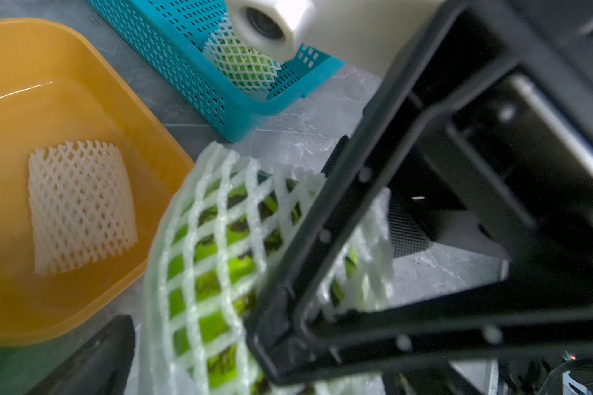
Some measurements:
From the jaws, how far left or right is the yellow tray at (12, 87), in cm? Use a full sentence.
Relative to the jaws, the side-to-side position of the yellow tray at (12, 87) is 25.1 cm left.
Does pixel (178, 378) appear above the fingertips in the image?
No.
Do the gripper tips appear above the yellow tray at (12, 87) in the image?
No.
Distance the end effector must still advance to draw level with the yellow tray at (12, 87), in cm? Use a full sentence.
Moving straight along its axis, the tool tip reaches the level of the yellow tray at (12, 87) after 21.2 cm.
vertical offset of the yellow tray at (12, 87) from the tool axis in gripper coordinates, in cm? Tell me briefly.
It's 5.1 cm up.
